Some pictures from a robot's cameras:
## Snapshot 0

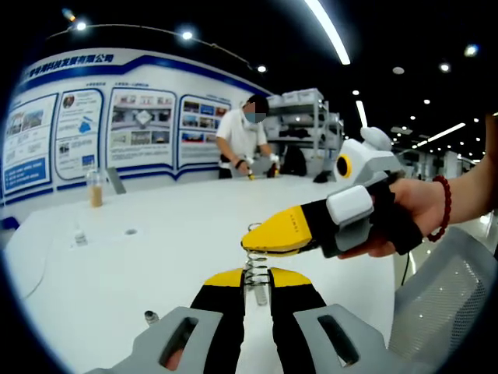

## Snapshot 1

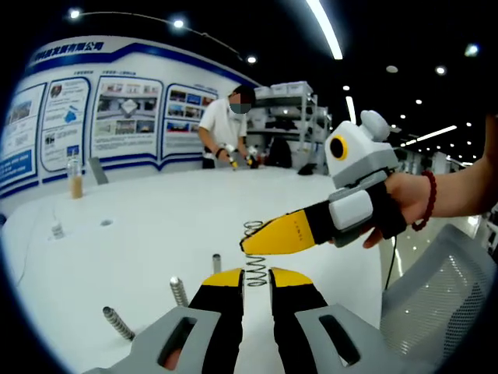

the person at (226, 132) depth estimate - 145 centimetres
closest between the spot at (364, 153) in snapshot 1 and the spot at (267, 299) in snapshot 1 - the spot at (364, 153) in snapshot 1
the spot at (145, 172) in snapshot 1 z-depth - 187 centimetres
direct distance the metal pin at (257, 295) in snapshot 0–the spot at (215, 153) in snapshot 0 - 261 centimetres
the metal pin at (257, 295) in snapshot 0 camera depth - 22 centimetres
